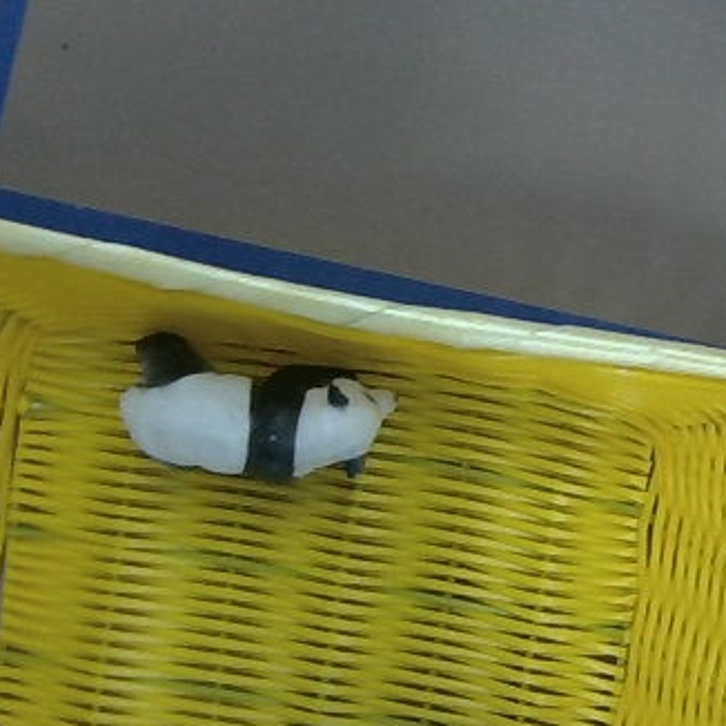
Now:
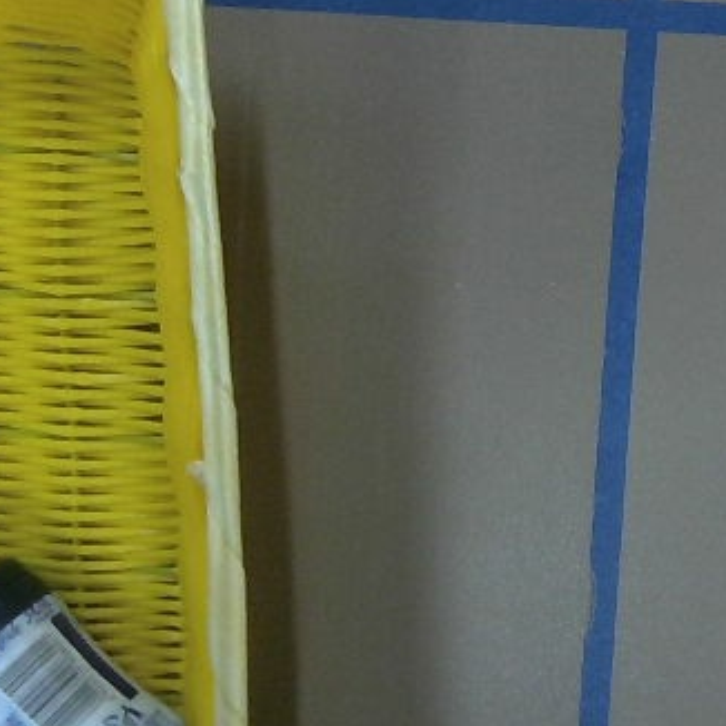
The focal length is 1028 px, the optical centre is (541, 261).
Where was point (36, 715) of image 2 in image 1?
out of view
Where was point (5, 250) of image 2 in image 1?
[491, 571]
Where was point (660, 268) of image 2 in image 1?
out of view
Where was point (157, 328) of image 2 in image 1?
[615, 661]
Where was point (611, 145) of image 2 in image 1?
out of view
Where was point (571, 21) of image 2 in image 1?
out of view
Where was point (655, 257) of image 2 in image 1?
out of view
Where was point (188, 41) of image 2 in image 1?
out of view
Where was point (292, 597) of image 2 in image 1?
out of view
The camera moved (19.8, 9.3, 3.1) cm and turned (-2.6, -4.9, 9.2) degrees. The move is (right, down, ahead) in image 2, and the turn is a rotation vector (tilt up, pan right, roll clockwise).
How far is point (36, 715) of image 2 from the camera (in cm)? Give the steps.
Same point in image 1: out of view, so can't triangulate
Estimated depth ≈ 29.2 cm
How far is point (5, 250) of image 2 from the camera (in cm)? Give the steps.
Same point in image 1: (491, 571)
Lens distortion: small
With the camera's turn undone = (491, 571) rotated by (2.6, 4.9, -9.2) degrees = (625, 518)
Shift in x = 625 - 5 = 620 px
Pixels from centre = 625 - 541 = 84 px
Depth = (focal length * move right - pixels from centre * move ahead) / shift = (1028 * 19.8 - 84 * 3.1) / 620 = (20354.4 - 260.4) / 620 = 20094 / 620 = 32.4 cm
